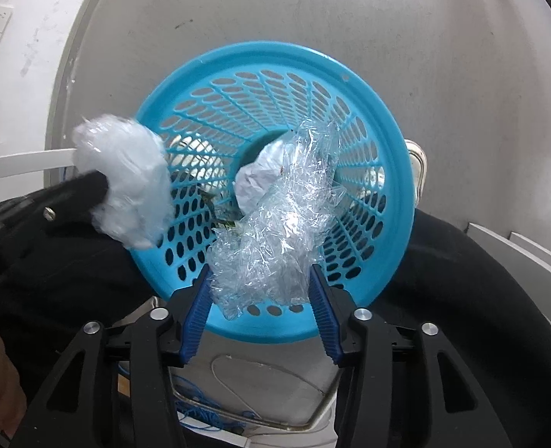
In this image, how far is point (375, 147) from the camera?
0.171 meters

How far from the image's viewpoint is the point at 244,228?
128 millimetres

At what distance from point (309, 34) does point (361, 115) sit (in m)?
0.320

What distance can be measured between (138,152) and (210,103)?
0.454ft

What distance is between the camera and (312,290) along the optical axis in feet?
0.360

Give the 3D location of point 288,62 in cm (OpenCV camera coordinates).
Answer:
(1.2, -12.0, 14.8)

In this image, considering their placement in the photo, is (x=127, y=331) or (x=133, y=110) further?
(x=133, y=110)

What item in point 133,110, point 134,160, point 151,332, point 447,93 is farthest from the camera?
point 133,110

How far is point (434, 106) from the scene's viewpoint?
324 mm

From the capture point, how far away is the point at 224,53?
0.488 feet

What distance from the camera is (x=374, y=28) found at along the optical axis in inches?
11.95

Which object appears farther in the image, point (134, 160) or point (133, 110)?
point (133, 110)

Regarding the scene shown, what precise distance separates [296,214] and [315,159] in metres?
0.044

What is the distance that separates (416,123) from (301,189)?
0.354m

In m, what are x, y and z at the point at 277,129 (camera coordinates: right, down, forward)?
(0.004, -0.156, 0.370)

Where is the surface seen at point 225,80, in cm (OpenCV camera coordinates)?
(-4.5, -13.4, 18.9)

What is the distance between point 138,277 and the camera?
0.726ft

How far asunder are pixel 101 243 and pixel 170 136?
0.137m

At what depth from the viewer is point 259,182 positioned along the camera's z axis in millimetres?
362

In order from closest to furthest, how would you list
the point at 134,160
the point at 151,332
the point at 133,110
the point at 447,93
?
1. the point at 151,332
2. the point at 134,160
3. the point at 447,93
4. the point at 133,110

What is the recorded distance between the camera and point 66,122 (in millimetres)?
481

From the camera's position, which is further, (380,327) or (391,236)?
(391,236)

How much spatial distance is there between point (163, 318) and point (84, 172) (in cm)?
9.3
